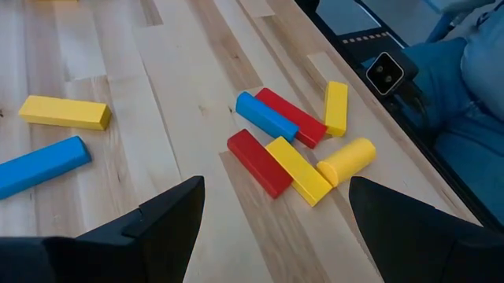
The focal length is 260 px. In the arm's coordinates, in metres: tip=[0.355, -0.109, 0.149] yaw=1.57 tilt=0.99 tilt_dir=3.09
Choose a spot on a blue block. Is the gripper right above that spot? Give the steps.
Blue block: pixel (28, 170)
Where the gripper would land: (252, 261)
Gap right in the image ≈ -0.195 m
Gap up in the image ≈ 0.060 m
Image right, in the arm's axes = (cos(yaw), sin(yaw)) = (cos(1.57), sin(1.57)) = (0.001, 1.000)
Image up, in the arm's axes = (-sin(yaw), cos(yaw)) = (-1.000, 0.001)
Move = gap right * image right + gap up * image up = -0.195 * (0.001, 1.000) + 0.060 * (-1.000, 0.001) = (-0.060, -0.195) m
Target = tip + move = (0.355, -0.109) + (-0.060, -0.195) = (0.295, -0.304) m
Distance to move = sqrt((-0.060)^2 + (-0.195)^2) = 0.204 m
Lined up (within 0.02 m)? 0.204 >= 0.02, so no
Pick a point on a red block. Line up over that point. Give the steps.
Red block: pixel (270, 174)
Where the gripper would land: (252, 261)
Gap right in the image ≈ 0.016 m
Gap up in the image ≈ 0.075 m
Image right, in the arm's axes = (cos(yaw), sin(yaw)) = (cos(1.57), sin(1.57)) = (0.001, 1.000)
Image up, in the arm's axes = (-sin(yaw), cos(yaw)) = (-1.000, 0.001)
Move = gap right * image right + gap up * image up = 0.016 * (0.001, 1.000) + 0.075 * (-1.000, 0.001) = (-0.075, 0.016) m
Target = tip + move = (0.355, -0.109) + (-0.075, 0.016) = (0.280, -0.093) m
Distance to move = sqrt((-0.075)^2 + 0.016^2) = 0.077 m
Already lined up (within 0.02 m)? 0.077 >= 0.02, so no
